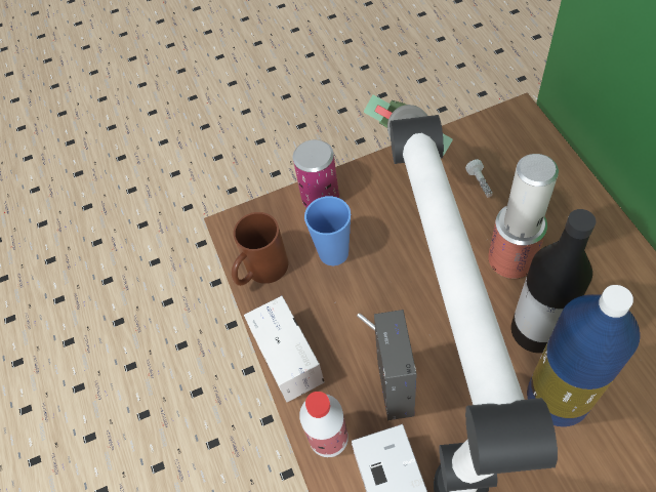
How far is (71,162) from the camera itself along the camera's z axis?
2425mm

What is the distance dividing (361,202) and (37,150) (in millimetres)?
1731

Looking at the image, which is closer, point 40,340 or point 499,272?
point 499,272

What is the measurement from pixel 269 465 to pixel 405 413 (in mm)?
957

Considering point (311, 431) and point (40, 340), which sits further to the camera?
point (40, 340)

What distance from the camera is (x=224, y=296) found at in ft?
6.839

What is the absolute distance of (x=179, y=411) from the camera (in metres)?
1.908

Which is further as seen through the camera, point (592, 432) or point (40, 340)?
point (40, 340)

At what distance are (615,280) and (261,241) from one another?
0.563 metres

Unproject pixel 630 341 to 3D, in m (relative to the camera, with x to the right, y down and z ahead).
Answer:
(0.331, 0.105, 0.743)

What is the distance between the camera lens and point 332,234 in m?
1.014

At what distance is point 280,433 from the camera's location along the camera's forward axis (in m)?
1.850

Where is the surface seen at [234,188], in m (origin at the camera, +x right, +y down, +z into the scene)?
(-0.317, -0.196, 2.298)

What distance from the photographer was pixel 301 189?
1129 millimetres

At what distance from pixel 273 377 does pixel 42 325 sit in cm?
133.2

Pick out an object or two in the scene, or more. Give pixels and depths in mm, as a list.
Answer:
- box (285, 349): 965 mm
- mug (262, 259): 1045 mm
- bottle (585, 354): 751 mm
- can (315, 170): 1070 mm

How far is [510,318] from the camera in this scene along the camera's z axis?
1.039 m

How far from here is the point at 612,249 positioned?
1.084 m
